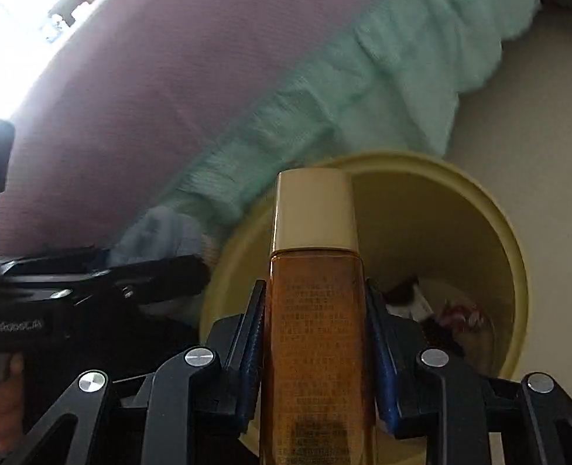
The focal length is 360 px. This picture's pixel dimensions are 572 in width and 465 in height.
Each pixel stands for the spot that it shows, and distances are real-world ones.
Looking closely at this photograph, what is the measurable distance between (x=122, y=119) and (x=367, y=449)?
0.271 m

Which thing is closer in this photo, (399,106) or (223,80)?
(223,80)

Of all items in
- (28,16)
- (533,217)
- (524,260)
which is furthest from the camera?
(28,16)

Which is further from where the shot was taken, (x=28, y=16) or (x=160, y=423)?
(x=28, y=16)

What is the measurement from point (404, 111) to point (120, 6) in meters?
0.329

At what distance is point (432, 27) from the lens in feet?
1.179

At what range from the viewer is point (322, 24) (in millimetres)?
292

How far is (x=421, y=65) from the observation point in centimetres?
37.6

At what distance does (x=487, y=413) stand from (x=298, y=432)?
0.048 metres

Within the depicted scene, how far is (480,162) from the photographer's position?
0.546 meters

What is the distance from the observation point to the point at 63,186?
0.253m

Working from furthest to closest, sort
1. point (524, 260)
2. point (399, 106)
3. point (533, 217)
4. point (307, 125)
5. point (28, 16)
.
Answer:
1. point (28, 16)
2. point (533, 217)
3. point (399, 106)
4. point (307, 125)
5. point (524, 260)

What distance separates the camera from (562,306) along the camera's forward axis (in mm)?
381

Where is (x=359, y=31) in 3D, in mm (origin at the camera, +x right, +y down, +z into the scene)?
(72, -201, 316)

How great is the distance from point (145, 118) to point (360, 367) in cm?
25.2

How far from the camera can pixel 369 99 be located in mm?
369

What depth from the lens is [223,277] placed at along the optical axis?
0.356 meters

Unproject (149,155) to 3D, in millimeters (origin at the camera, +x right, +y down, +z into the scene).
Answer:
(-117, -63, 284)

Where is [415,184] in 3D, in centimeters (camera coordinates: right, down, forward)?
(11.7, -4.3, 30.9)

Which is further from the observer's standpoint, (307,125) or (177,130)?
(307,125)

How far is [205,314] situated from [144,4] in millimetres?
281

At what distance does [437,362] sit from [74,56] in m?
0.324

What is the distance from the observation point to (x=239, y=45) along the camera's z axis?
269mm
